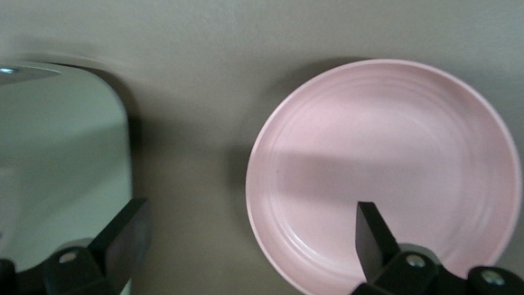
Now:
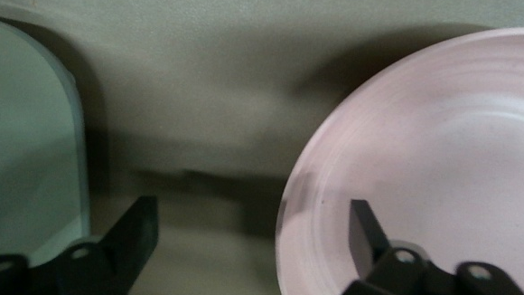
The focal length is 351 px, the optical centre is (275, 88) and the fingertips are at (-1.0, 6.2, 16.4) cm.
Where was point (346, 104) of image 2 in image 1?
[283, 106]
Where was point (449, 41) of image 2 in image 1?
[343, 66]
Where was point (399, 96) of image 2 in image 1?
[317, 101]
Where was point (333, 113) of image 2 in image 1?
[275, 112]
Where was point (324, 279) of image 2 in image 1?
[282, 223]
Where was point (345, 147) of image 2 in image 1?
[287, 134]
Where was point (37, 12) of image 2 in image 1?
[98, 61]
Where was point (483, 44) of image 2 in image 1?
[363, 68]
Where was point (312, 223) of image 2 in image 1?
[270, 183]
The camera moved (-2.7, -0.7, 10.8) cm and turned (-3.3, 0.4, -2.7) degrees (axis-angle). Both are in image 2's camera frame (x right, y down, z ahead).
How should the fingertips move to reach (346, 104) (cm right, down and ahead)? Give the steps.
Match in image 1: (283, 106)
Lens distortion: small
Without the rotation = (283, 106) rotated by (3.3, -0.4, 2.7) degrees = (280, 86)
Disparity in x = 280 − 346 = -66 px
Pixels from centre = 280 − 275 = 5 px
Depth = (focal length × move right − pixels from centre × move ahead) ÷ disparity = (351 × (-2.7) − 5 × 10.8) ÷ (-66) = (-947.7 − 54) ÷ (-66) = -1001.7 ÷ (-66) = 15.2 cm
Right of the camera = (x − centre x) × depth ÷ focal length = (346 − 275) × 15.2 ÷ 351 = 3.1 cm
Down from the camera = (y − centre y) × depth ÷ focal length = (104 − 88) × 15.2 ÷ 351 = 0.7 cm
Offset = (right, down, depth) − fingertips = (3.1, 0.7, 15.2) − (-1.0, 6.2, 16.4) = (4.1, -5.5, -1.2) cm
Between the fingers? no
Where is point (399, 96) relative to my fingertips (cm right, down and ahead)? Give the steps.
Match in image 1: (317, 101)
Lens distortion: small
Without the rotation = (317, 101) rotated by (3.3, -0.4, 2.7) degrees = (314, 83)
Disparity in x = 314 − 399 = -85 px
Pixels from centre = 314 − 275 = 39 px
Depth = (focal length × move right − pixels from centre × move ahead) ÷ disparity = (351 × (-2.7) − 39 × 10.8) ÷ (-85) = (-947.7 − 421.2) ÷ (-85) = -1368.9 ÷ (-85) = 16.1 cm
Right of the camera = (x − centre x) × depth ÷ focal length = (399 − 275) × 16.1 ÷ 351 = 5.7 cm
Down from the camera = (y − centre y) × depth ÷ focal length = (96 − 88) × 16.1 ÷ 351 = 0.4 cm
Offset = (right, down, depth) − fingertips = (5.7, 0.4, 16.1) − (-1.0, 6.2, 16.4) = (6.7, -5.8, -0.3) cm
Between the fingers? no
